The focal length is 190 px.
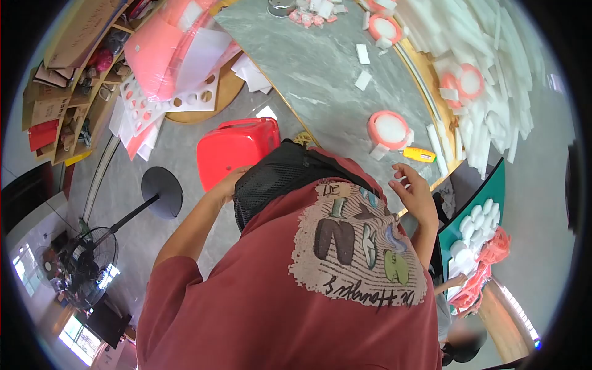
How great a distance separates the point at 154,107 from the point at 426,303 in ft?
4.853

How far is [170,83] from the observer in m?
0.698

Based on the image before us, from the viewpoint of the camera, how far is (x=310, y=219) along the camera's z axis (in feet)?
0.570

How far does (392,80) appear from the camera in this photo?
1.313 ft

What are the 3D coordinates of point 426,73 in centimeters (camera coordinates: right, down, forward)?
(42.7, -36.3, 39.7)

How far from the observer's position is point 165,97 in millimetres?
755

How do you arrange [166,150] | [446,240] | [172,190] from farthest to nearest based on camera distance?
[172,190], [166,150], [446,240]

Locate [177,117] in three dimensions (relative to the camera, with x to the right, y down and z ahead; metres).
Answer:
(-0.771, -0.482, 1.047)

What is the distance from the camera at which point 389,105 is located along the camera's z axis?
42.6cm

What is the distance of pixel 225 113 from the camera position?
1096 millimetres

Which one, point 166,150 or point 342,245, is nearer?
point 342,245

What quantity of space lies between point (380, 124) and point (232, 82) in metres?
0.977

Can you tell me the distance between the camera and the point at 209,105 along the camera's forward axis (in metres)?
1.052

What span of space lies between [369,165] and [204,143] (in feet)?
2.034

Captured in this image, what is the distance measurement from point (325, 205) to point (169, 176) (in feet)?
4.720

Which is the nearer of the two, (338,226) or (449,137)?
(338,226)

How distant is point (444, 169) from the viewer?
47.4cm

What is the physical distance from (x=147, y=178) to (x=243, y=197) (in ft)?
4.842

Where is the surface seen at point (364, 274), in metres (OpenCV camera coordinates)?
(0.071, 0.083, 0.159)

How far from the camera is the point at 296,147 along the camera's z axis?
12.60 inches

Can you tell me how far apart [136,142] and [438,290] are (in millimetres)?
2179

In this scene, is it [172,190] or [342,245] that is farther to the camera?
[172,190]

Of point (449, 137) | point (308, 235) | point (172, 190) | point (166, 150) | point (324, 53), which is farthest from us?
point (172, 190)
